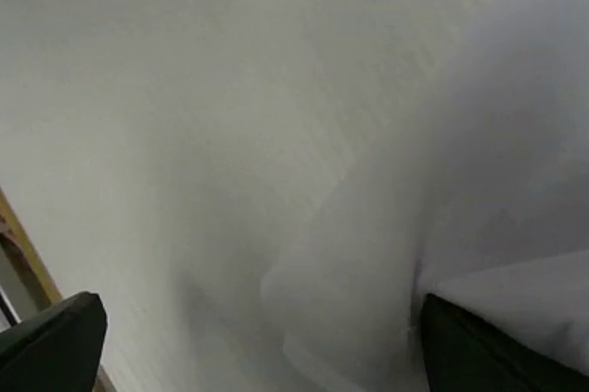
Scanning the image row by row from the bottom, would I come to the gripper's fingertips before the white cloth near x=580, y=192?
yes
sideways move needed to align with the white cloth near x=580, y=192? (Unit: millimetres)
68 mm right
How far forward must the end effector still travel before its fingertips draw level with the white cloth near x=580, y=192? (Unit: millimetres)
about 6 mm
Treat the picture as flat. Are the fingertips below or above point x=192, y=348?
above
